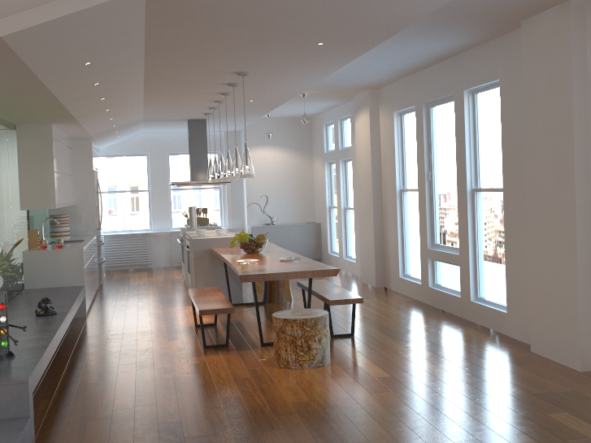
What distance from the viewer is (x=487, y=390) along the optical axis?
16.2 ft

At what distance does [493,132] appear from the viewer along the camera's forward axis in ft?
22.6

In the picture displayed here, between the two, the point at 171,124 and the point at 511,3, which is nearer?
the point at 511,3

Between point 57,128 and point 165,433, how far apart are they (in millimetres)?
5565

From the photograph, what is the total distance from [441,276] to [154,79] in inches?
151

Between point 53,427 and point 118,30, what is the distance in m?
2.52

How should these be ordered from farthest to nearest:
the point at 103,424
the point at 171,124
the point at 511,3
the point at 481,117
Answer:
the point at 171,124 → the point at 481,117 → the point at 511,3 → the point at 103,424

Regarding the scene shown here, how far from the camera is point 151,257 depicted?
13.5 m

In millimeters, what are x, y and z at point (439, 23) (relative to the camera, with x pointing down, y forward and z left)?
(-1598, 5769, -1159)

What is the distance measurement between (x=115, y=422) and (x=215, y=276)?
4.48 m

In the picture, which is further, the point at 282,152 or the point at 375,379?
the point at 282,152

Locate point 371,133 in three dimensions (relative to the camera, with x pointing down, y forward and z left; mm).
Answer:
(-1198, 9803, -1031)

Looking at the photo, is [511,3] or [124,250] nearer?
[511,3]

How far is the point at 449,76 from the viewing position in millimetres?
7502

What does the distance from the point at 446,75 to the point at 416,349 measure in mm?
3041

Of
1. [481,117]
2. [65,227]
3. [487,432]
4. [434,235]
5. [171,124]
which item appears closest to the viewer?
[487,432]

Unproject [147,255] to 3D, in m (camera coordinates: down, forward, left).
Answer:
(0.64, 13.52, 2.77)

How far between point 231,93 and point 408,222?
2773 millimetres

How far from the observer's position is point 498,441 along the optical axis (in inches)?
156

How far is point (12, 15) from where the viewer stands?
3.68 m

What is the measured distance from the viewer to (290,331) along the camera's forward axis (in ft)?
18.7

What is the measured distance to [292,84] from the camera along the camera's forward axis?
7710 millimetres

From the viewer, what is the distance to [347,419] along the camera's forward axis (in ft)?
14.6
